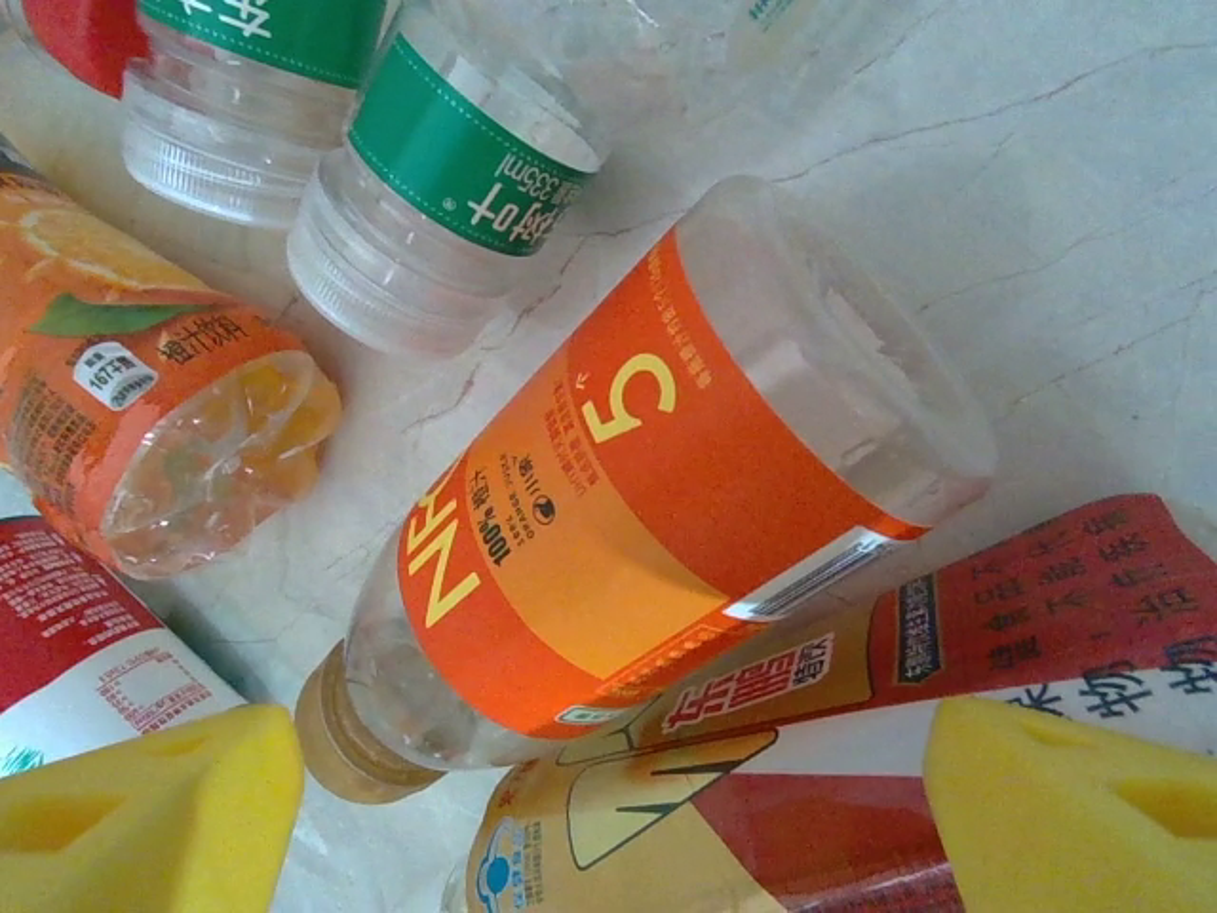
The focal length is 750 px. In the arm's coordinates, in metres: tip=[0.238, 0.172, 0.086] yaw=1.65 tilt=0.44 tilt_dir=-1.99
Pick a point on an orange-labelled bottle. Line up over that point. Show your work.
Orange-labelled bottle: pixel (628, 512)
Going straight down, the gripper lands at: (660, 665)
Offset right in the picture ~ -0.002 m
Offset up in the picture ~ 0.025 m
Picture right, in the arm's axes = (cos(yaw), sin(yaw)) = (cos(1.65), sin(1.65)) = (-0.079, 0.997)
Picture up, in the arm's axes = (-sin(yaw), cos(yaw)) = (-0.997, -0.079)
Move = offset right * picture right + offset up * picture up = -0.002 * (-0.079, 0.997) + 0.025 * (-0.997, -0.079) = (-0.025, -0.004) m
New position = tip + move = (0.238, 0.172) + (-0.025, -0.004) = (0.213, 0.168) m
Length of the move = sqrt((-0.025)**2 + (-0.004)**2) = 0.025 m
Lined up already (within 0.02 m)? 0.025 >= 0.02, so no
